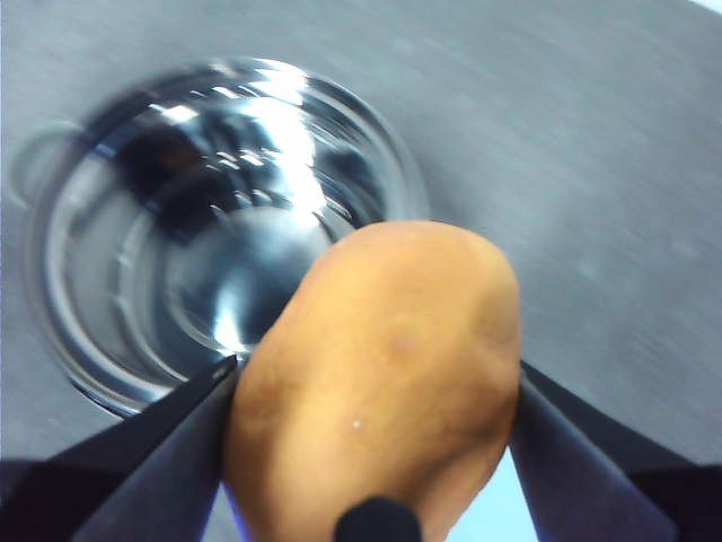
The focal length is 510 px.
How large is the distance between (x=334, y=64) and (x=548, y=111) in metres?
0.215

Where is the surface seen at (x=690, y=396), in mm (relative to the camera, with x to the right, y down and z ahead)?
(257, 102, 409)

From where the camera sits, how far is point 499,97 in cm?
49.8

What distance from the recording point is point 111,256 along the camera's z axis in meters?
0.364

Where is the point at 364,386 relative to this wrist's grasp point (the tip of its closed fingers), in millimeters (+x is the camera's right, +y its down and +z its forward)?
(-1, -3, -37)

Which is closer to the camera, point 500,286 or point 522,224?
point 500,286

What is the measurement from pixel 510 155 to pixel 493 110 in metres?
0.051

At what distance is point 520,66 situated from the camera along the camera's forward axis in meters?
0.510

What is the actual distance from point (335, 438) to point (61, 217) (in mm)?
297

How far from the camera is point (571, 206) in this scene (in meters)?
0.462

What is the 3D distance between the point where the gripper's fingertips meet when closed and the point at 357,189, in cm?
24.4

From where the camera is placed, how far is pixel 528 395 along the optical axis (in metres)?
0.120

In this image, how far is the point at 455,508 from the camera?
0.334 ft

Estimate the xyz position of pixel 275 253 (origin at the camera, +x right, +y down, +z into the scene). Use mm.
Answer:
(-78, -13, 423)

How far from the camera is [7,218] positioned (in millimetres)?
444

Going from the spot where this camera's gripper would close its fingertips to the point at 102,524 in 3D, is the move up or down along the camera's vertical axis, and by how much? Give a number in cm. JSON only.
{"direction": "down", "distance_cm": 1.7}

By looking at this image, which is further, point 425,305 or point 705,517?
point 425,305

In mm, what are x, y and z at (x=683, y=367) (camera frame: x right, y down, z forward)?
(255, 80, 417)

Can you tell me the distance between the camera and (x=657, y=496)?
0.281 ft

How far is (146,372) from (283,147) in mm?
184

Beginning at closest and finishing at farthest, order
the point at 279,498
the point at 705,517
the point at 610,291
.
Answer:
the point at 705,517, the point at 279,498, the point at 610,291

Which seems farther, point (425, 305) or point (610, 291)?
point (610, 291)

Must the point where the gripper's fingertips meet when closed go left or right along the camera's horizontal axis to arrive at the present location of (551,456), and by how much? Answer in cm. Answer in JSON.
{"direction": "right", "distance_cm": 3.9}

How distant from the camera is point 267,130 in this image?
0.366 m

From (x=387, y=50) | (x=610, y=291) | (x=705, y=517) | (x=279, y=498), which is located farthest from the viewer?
(x=387, y=50)

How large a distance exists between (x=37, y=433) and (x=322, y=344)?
0.390 m

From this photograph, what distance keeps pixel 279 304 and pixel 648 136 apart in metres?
0.380
